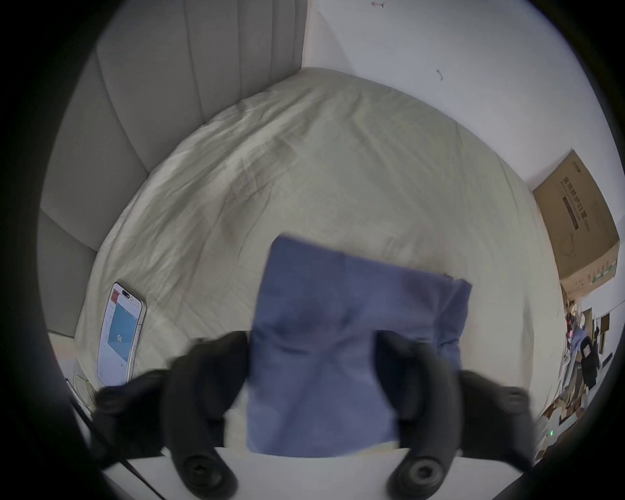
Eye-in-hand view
Question: Is pixel (444,185) more than 16 cm from where the picture was taken? Yes or no?
Answer: Yes

Question: Judging from the image, how far is pixel (345,195) from pixel (191,216)?
Answer: 21.8 cm

Question: Depth of pixel (345,195) from the viewer?
Answer: 25.6 cm

Question: Depth of pixel (194,203) from the viewer?
Answer: 22.1 cm

Question: what depth is pixel (215,184) at
Answer: 23.7 cm

Question: What's the distance from my viewpoint to pixel (473,246)?
Answer: 25.8 cm

Question: Could you estimate how far pixel (199,254) is from the camera?
Answer: 19.7 cm

